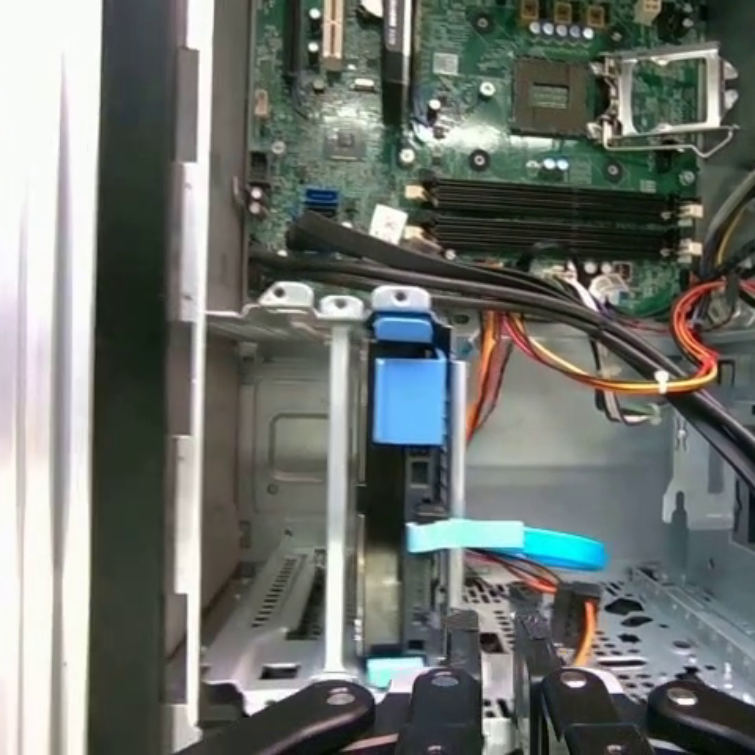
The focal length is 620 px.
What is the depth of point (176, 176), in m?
0.170
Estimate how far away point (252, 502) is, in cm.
33.5
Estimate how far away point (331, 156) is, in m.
0.324
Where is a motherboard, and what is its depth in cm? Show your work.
Pixel: (439, 110)
Endpoints: (249, 138), (695, 158)
Apparent size = √((695 - 249)² + (158 - 138)²) = 446 px
Physical size ≈ 24.4 cm
Depth = focal length · physical size / apparent size = 620 · 24.4 / 446 = 33.9 cm
